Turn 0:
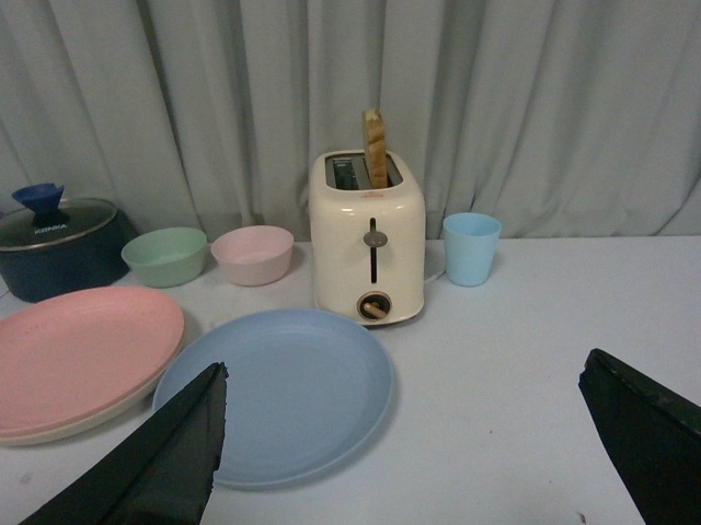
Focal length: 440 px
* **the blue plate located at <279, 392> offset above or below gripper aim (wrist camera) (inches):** 10 down
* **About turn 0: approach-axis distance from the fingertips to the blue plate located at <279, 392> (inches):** 9
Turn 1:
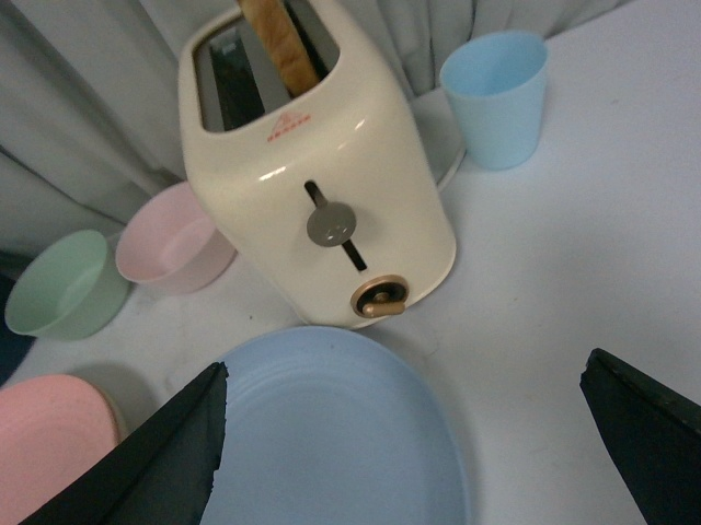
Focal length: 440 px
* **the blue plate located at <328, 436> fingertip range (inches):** 8
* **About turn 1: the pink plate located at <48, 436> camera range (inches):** 14
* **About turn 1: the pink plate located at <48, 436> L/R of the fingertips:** left
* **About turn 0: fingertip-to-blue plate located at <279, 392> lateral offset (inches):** 3 to the left
